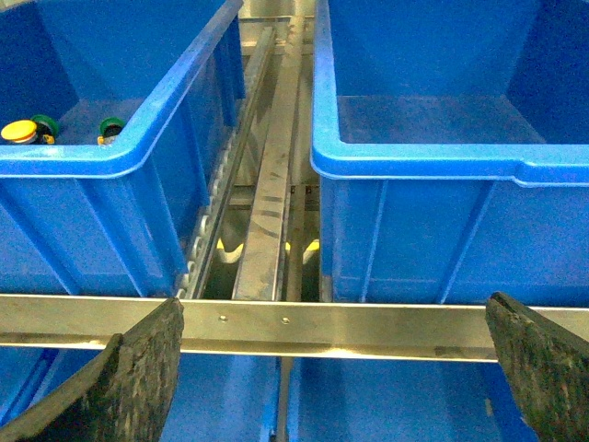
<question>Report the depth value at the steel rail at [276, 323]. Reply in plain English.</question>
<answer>30.9 cm or so.</answer>
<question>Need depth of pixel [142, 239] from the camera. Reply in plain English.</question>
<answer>I'd estimate 28.3 cm.</answer>
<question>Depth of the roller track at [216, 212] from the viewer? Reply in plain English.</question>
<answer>41.2 cm from the camera.</answer>
